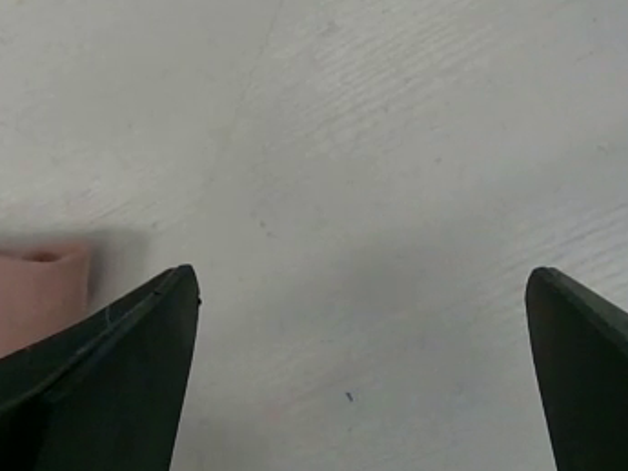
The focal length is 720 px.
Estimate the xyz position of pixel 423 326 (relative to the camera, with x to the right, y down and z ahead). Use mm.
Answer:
(43, 36, 281)

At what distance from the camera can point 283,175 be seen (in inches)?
11.13

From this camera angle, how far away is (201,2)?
0.280 metres

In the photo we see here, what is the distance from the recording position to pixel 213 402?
0.976 ft

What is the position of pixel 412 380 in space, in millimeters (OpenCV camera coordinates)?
(39, 57, 284)

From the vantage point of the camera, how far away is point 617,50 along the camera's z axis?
0.845 ft

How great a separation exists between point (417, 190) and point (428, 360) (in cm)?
6.7

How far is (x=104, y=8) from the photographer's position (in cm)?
28.6

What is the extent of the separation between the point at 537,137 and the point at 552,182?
0.72 inches

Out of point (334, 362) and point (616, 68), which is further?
point (334, 362)

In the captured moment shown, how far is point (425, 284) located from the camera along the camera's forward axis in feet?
0.915

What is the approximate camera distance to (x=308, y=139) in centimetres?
28.0

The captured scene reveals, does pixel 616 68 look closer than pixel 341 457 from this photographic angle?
Yes

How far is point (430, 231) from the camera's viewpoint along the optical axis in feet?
0.907

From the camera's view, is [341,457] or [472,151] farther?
[341,457]

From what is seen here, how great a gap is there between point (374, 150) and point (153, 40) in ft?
0.319

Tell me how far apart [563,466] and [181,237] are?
197 mm

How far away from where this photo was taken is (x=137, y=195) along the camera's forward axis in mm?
293

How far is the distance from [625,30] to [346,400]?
0.179 metres

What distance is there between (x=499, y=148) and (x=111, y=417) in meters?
0.200

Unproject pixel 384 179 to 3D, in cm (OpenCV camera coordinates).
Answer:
(2.8, -2.2, 27.7)
